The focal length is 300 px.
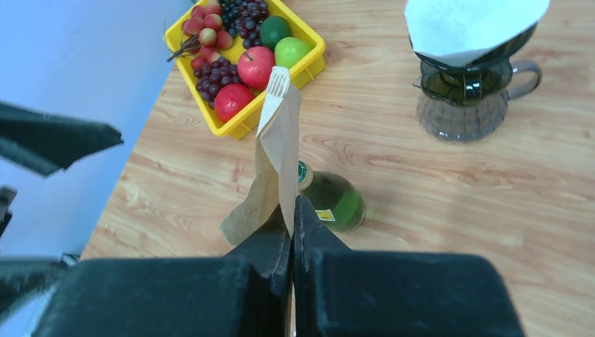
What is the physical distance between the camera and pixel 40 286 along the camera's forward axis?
16.5cm

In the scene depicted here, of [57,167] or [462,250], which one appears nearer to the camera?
[57,167]

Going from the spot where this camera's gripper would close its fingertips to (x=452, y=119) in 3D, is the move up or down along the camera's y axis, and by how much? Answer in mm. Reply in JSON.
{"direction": "up", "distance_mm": 78}

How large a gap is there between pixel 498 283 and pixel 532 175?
0.43 m

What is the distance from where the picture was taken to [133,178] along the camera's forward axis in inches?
26.45

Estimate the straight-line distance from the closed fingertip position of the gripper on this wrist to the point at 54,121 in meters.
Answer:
0.15

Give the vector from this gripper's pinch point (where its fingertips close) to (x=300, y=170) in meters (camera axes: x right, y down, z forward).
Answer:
(0.012, -0.014, 0.134)

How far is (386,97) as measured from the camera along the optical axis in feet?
1.58

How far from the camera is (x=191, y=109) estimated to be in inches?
26.39

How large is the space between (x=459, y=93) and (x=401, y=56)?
0.19 m

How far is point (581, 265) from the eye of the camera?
1.051ft

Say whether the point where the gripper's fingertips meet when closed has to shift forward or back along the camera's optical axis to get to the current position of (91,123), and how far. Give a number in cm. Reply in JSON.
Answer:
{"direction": "forward", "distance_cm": 3.6}

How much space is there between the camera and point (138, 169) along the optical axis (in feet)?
2.22

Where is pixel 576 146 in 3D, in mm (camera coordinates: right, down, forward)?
(337, -24, 357)

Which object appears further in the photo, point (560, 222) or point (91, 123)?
point (560, 222)

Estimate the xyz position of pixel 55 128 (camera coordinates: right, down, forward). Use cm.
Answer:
(-14.6, -2.3, 18.1)

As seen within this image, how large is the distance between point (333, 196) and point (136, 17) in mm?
682

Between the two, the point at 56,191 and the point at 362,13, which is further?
the point at 56,191

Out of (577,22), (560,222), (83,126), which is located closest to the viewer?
(83,126)

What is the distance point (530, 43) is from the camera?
0.42 m

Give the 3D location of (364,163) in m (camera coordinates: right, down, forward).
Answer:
(0.107, -0.005, 0.461)

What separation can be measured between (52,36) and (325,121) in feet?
1.83

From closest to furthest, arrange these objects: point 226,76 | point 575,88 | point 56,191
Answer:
point 575,88
point 226,76
point 56,191

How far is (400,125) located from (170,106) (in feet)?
1.71

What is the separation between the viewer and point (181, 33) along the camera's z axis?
0.70 m

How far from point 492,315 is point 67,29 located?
2.621 feet

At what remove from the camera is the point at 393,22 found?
52.7 cm
